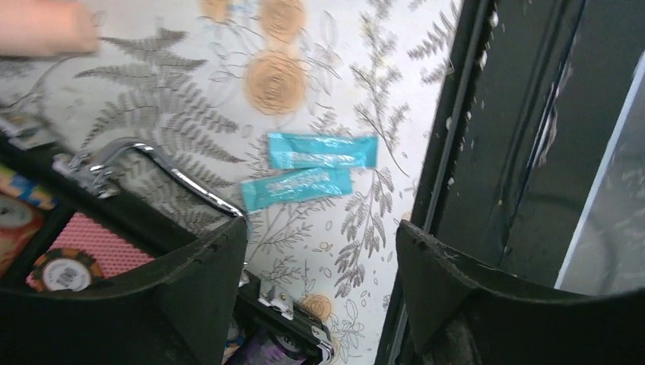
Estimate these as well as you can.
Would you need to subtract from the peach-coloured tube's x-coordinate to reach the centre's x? no
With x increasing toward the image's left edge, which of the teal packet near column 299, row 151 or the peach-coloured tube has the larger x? the peach-coloured tube
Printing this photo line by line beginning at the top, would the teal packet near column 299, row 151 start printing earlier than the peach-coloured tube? no
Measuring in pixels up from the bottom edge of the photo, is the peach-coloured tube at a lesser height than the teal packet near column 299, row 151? no
